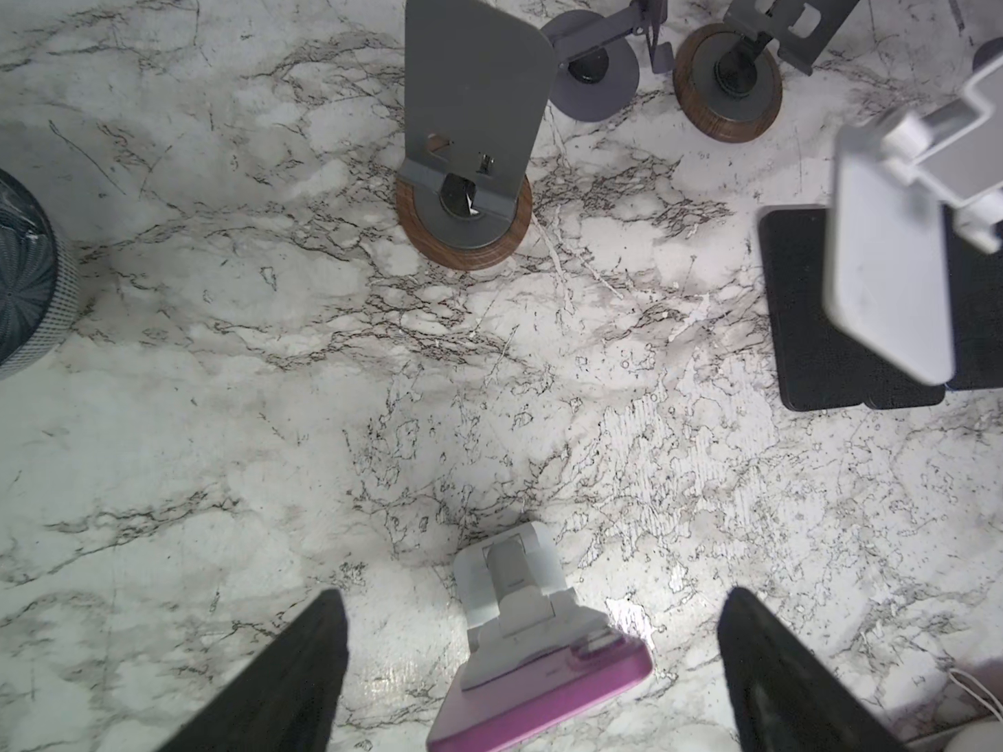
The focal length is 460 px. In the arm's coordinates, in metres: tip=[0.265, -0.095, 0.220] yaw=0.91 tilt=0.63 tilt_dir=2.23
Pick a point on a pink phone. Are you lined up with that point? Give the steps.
Pink phone: pixel (491, 715)
Going straight down, the gripper lands at: (466, 484)
Offset right in the picture ≈ -0.002 m
Offset up in the picture ≈ -0.041 m
Picture right, in the arm's axes = (cos(yaw), sin(yaw)) = (cos(0.91), sin(0.91)) = (0.614, 0.790)
Picture up, in the arm's axes = (-sin(yaw), cos(yaw)) = (-0.790, 0.614)
Move = offset right × picture right + offset up × picture up = -0.002 × (0.614, 0.790) + (-0.041) × (-0.790, 0.614) = (0.031, -0.027) m
New position = tip + move = (0.265, -0.095) + (0.031, -0.027) = (0.296, -0.122) m
Distance to move = √(0.031² + (-0.027)²) = 0.041 m
Lined up (within 0.02 m)? 0.041 ≥ 0.02, so no
